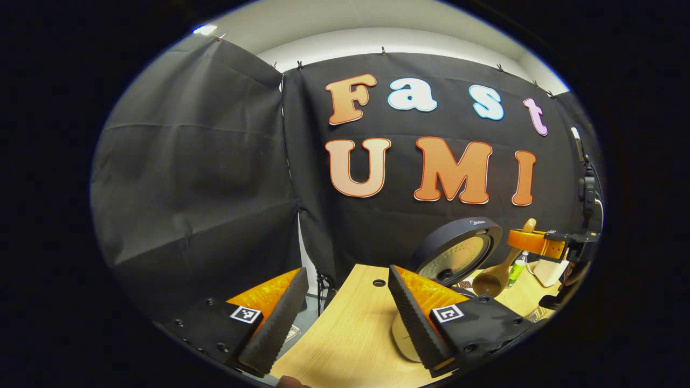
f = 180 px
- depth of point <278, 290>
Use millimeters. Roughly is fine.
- about 99 mm
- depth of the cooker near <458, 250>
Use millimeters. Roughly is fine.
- about 287 mm
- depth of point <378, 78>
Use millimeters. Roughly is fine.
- about 683 mm
